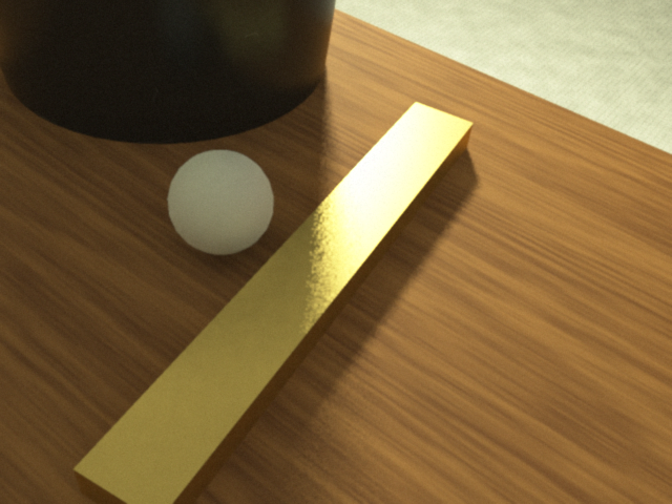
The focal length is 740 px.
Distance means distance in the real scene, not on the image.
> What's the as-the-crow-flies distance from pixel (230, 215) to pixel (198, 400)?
70 millimetres
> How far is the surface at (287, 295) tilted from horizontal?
0 degrees
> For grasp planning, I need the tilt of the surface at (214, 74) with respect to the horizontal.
86 degrees
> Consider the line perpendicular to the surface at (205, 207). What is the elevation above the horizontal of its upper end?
34 degrees
